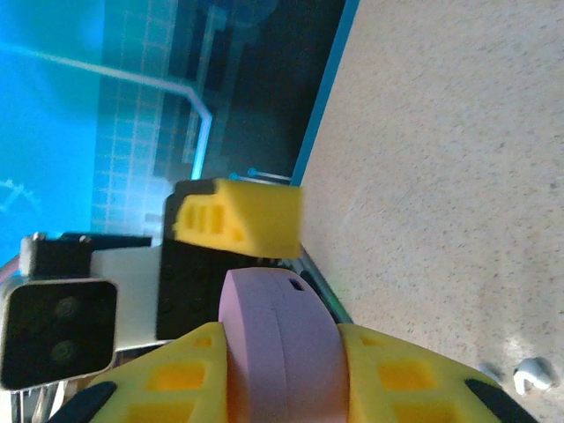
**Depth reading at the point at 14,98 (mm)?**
I'd estimate 583 millimetres.

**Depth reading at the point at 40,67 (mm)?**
I'd estimate 575 millimetres.

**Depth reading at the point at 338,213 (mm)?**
I'd estimate 584 millimetres.

